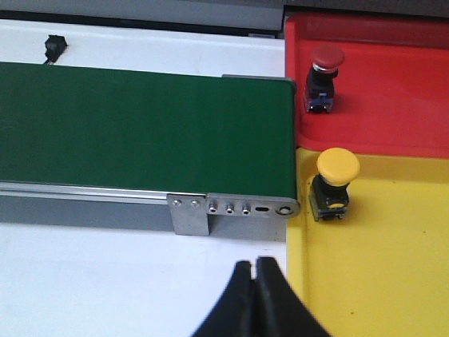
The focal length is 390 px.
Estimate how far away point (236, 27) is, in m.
0.58
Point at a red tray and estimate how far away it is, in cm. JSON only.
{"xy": [423, 85], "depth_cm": 52.3}
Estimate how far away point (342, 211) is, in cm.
38.0
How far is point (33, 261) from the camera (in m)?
0.36
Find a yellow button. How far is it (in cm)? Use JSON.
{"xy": [338, 164], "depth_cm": 34.6}
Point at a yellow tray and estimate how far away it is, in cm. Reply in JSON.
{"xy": [405, 279], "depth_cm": 36.3}
